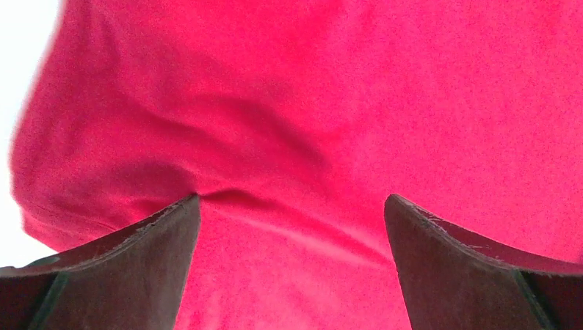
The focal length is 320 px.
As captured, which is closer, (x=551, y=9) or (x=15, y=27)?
(x=15, y=27)

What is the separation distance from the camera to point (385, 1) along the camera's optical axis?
6.03 inches

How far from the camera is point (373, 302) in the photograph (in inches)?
8.18

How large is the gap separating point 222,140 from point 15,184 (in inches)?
3.43

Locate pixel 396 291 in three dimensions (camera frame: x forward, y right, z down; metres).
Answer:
(0.211, 0.070, 0.085)

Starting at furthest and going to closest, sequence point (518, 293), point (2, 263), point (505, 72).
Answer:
point (505, 72)
point (2, 263)
point (518, 293)

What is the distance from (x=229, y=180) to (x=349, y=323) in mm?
130

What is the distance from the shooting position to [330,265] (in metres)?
0.19

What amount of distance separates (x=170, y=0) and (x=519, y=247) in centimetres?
27.6

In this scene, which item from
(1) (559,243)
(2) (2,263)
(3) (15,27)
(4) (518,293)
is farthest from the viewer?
(1) (559,243)

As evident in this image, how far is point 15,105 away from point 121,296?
0.317 feet

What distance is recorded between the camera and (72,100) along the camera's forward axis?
5.10 inches

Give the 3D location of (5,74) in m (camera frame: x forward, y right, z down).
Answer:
(0.121, -0.110, -0.035)

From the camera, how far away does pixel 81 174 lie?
13.8 centimetres

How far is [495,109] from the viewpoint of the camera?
0.18 metres

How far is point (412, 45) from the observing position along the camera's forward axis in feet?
0.54

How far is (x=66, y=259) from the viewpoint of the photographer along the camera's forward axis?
7.7cm

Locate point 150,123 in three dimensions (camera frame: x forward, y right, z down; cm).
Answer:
(14.0, -6.2, -1.8)

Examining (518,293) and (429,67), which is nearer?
(518,293)

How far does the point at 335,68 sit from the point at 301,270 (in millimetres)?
114

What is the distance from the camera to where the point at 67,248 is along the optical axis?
14.5cm

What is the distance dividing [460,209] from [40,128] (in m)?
0.23

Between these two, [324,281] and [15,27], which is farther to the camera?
[324,281]
